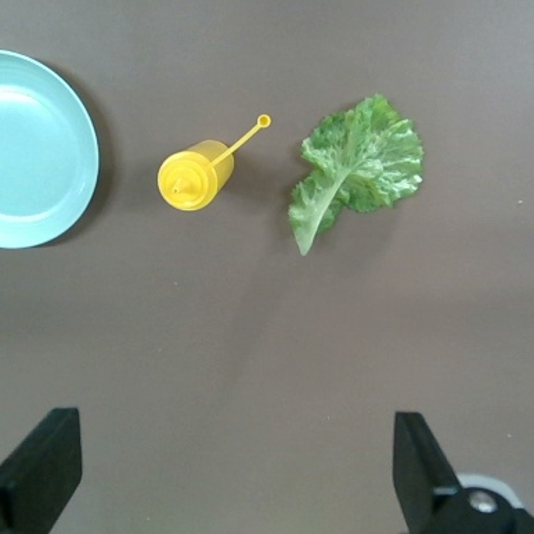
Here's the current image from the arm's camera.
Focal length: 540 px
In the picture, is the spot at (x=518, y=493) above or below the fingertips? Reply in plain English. The spot at (x=518, y=493) appears below the fingertips in the picture.
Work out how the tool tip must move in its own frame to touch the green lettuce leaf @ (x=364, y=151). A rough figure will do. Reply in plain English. Your fingertips get to the green lettuce leaf @ (x=364, y=151) if you move the hand 102 mm to the right, 94 mm up and 390 mm forward.
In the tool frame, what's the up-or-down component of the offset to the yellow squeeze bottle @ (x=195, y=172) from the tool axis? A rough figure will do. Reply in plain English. In the eye-in-hand camera, the up/down gap between the gripper's aim and the yellow squeeze bottle @ (x=195, y=172) is 74 mm up.
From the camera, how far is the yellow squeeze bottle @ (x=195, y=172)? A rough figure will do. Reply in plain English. The distance between the lens and the yellow squeeze bottle @ (x=195, y=172) is 411 mm.
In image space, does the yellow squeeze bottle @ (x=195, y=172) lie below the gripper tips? No.
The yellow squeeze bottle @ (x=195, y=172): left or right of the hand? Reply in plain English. Horizontally, the yellow squeeze bottle @ (x=195, y=172) is offset from the gripper to the left.
